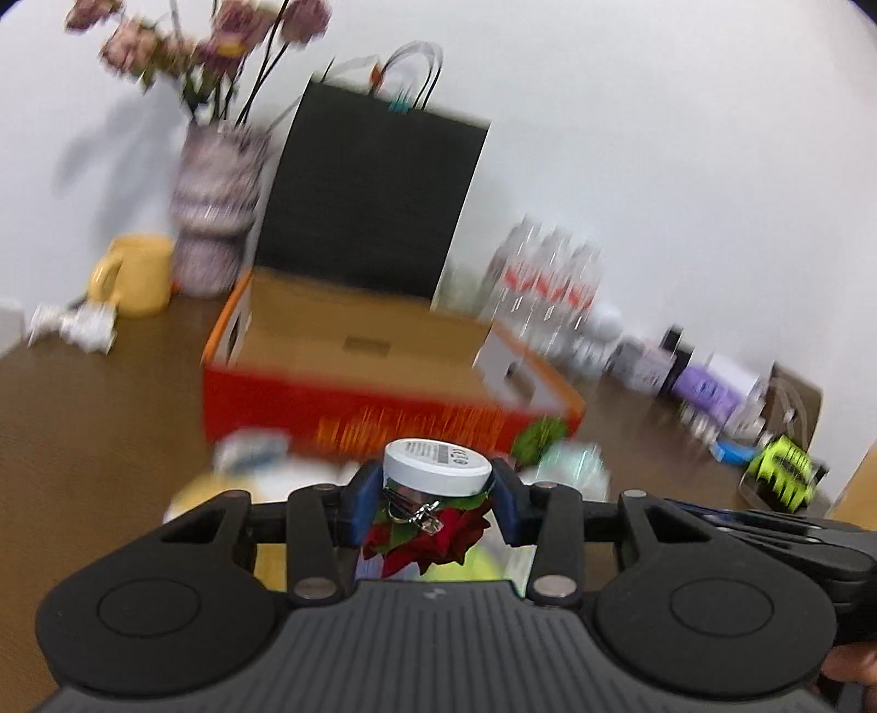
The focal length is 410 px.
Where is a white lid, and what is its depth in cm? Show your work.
Location: (436, 464)
Edges: (383, 457), (487, 479)
Apparent size = sqrt((487 - 383)**2 + (479 - 457)**2) = 106 px
Real size ~ 3.2 cm
Distance from the camera = focal length * real size / apparent size = 410 * 3.2 / 106 = 12.4 cm
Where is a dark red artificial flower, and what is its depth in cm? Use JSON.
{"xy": [433, 541], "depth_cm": 12.1}
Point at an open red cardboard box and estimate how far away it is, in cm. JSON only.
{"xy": [384, 406], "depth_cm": 29.8}
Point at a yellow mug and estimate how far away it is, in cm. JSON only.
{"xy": [137, 275], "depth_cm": 38.4}
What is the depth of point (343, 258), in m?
0.529
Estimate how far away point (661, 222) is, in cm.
70.1
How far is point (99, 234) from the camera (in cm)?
51.6
